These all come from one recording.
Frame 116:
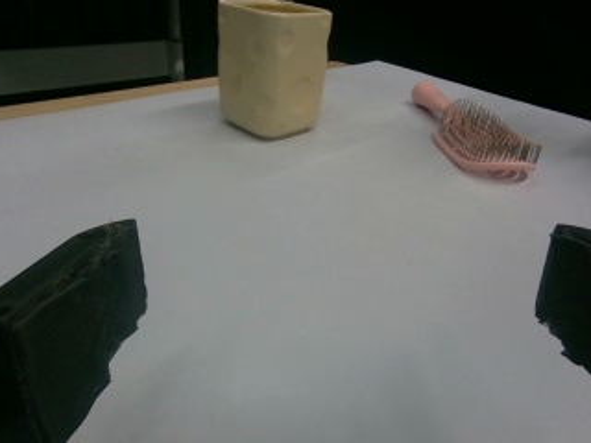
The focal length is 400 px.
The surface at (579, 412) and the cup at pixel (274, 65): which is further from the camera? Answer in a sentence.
In terms of distance to the camera, between the surface at (579, 412) and the cup at pixel (274, 65) the larger belongs to the cup at pixel (274, 65).

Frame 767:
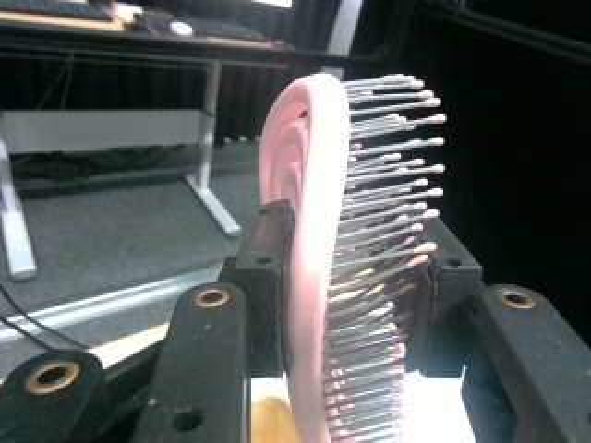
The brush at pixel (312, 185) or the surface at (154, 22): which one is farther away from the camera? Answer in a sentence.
Of the brush at pixel (312, 185) and the surface at (154, 22), the camera is farther from the surface at (154, 22).

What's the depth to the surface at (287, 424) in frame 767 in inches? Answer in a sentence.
The estimated depth of the surface at (287, 424) in frame 767 from the camera is 12.1 inches.

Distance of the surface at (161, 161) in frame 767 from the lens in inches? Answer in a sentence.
The z-distance from the camera to the surface at (161, 161) in frame 767 is 79.6 inches.

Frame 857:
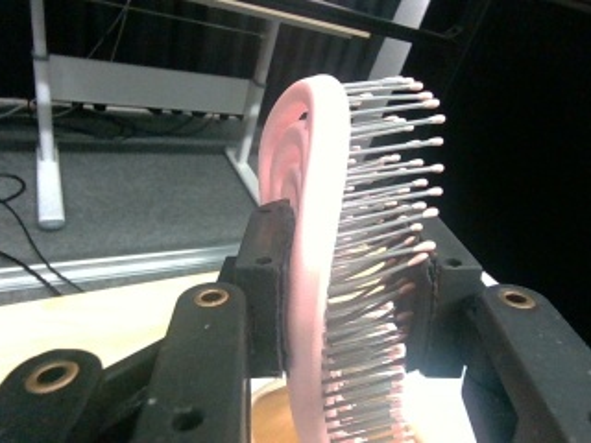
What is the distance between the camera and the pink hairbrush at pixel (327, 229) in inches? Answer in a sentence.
The pink hairbrush at pixel (327, 229) has a depth from the camera of 3.0 inches.

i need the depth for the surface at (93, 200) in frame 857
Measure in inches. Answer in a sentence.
The camera sees the surface at (93, 200) in frame 857 at a depth of 53.3 inches.

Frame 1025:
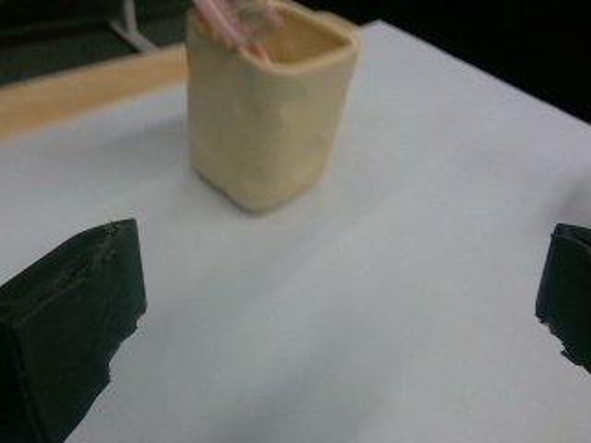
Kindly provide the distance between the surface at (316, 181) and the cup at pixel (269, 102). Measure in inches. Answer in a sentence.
A straight line from the surface at (316, 181) to the cup at pixel (269, 102) would be 4.5 inches long.

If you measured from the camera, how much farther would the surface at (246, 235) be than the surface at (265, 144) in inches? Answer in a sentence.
The surface at (246, 235) is more remote from the camera than the surface at (265, 144) by 1.4 inches.

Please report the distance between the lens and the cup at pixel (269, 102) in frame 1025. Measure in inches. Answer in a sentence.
From the lens, the cup at pixel (269, 102) in frame 1025 is about 8.3 inches away.

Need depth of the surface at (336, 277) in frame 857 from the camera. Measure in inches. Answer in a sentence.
The distance from the camera to the surface at (336, 277) in frame 857 is 3.4 inches.

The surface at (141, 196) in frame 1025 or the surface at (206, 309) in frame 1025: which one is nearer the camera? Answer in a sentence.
Of the surface at (141, 196) in frame 1025 and the surface at (206, 309) in frame 1025, nearest the camera position is the surface at (206, 309) in frame 1025.

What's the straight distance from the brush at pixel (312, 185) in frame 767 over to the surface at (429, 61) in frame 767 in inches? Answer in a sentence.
The surface at (429, 61) in frame 767 lies at a distance from the brush at pixel (312, 185) in frame 767 of about 52.3 inches.

